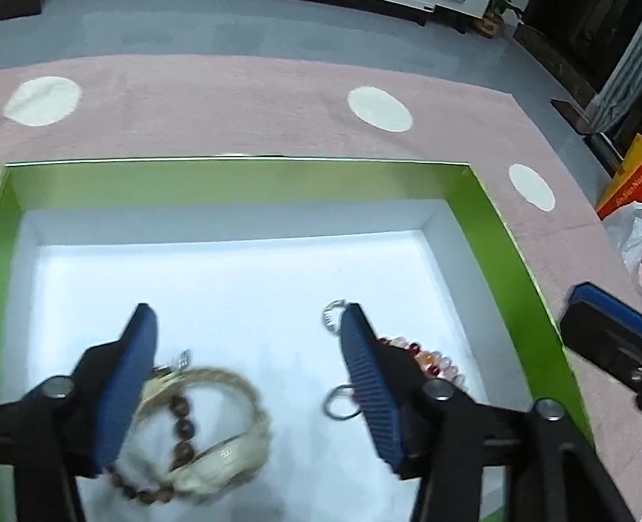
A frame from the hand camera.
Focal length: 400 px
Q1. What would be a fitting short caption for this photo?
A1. Gripper reaching over a box of jewellery

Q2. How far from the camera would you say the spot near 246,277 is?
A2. Roughly 23.8cm from the viewpoint.

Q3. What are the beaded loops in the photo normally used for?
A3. They are normally worn around the wrist as jewellery.

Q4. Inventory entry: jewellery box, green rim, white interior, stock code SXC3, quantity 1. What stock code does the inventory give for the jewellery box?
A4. The stock code for the jewellery box is SXC3.

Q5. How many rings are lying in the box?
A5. There are two rings in the box.

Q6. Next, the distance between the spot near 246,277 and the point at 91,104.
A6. Roughly 20.0cm.

